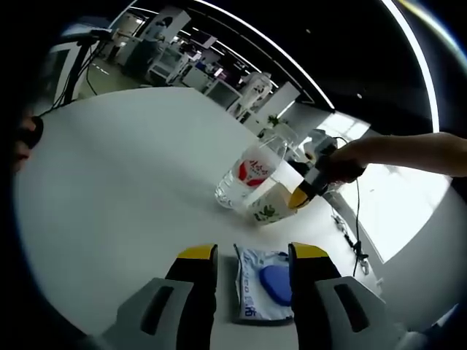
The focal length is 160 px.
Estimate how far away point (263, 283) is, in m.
0.18
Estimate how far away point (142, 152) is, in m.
0.21
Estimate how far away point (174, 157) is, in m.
0.27
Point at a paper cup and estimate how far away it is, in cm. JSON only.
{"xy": [270, 208], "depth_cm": 29.0}
